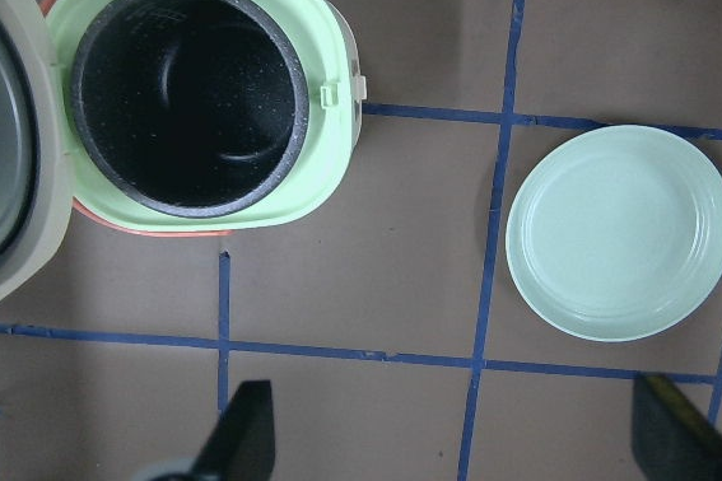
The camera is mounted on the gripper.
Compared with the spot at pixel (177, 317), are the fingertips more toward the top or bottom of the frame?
Bottom.
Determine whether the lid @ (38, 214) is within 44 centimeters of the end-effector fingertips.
Yes.
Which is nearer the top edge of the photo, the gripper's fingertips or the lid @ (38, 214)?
The lid @ (38, 214).
